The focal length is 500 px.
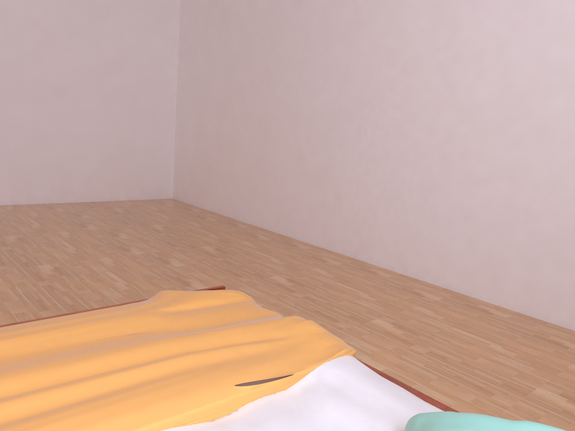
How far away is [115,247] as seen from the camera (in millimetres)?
3528

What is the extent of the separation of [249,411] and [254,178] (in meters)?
3.59

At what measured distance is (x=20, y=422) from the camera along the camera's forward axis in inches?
37.6

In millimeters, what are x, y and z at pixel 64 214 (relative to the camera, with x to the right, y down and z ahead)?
(-2007, -13, 4477)

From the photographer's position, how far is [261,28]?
4.43m

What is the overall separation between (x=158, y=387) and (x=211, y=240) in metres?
2.86

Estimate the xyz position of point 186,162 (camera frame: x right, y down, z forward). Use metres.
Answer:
(-1.13, -0.59, 5.53)

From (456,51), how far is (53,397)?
2.87 metres

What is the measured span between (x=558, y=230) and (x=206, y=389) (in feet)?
7.45

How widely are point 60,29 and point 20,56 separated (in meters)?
0.46

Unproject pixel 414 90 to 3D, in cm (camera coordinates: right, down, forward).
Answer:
(84, -82, 329)

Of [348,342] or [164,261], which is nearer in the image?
[348,342]

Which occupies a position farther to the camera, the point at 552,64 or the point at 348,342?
the point at 552,64

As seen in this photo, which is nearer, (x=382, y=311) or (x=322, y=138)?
(x=382, y=311)

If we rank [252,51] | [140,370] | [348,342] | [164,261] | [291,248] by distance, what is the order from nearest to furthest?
1. [140,370]
2. [348,342]
3. [164,261]
4. [291,248]
5. [252,51]

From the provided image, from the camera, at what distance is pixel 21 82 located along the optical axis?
455 centimetres

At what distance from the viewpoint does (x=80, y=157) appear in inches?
198

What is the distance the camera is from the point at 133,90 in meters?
5.26

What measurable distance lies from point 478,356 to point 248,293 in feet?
4.03

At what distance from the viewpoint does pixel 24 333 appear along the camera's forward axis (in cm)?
135

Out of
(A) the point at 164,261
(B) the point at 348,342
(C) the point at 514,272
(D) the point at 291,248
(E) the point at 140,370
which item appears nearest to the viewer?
(E) the point at 140,370

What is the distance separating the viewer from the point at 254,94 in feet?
14.9

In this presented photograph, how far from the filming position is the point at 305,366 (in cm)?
132
